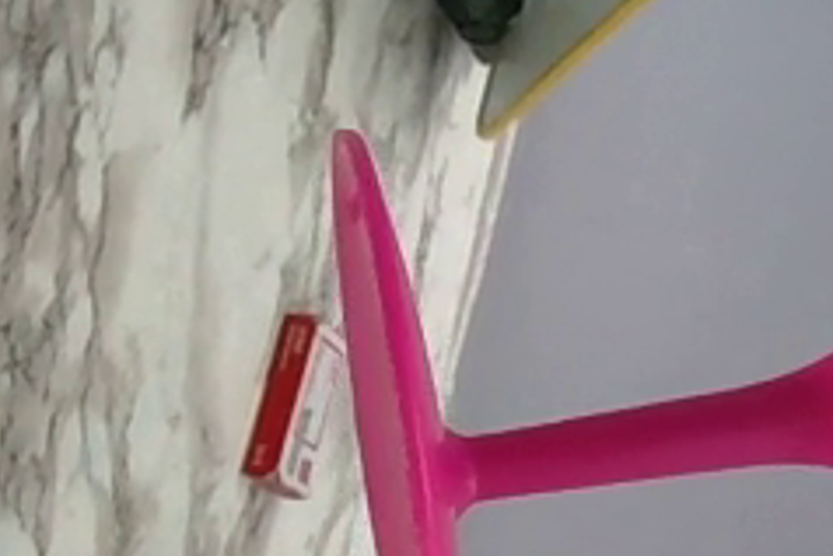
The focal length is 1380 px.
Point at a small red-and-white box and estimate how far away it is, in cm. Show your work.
Position in the image: (309, 351)
Edges: (272, 488), (317, 319)
Span in the image = √((317 - 272)² + (488 - 319)²) = 175 px
Real span ≈ 7.0 cm
Depth = focal length · real span / span in the image = 1380 · 7.0 / 175 = 55.2 cm
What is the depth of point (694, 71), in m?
0.80
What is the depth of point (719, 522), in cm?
76.4
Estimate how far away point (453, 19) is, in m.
0.65
